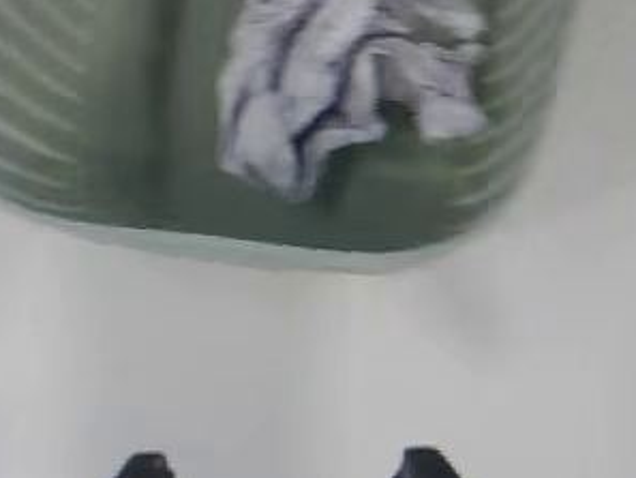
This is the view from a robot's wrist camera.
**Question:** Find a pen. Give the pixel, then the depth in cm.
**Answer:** pen not found

**Question:** Range to pixel (x=365, y=153)? (Unit: cm)
**Answer:** about 33.4cm

**Question:** Where in the image can you see the basket?
**Answer:** (x=50, y=26)

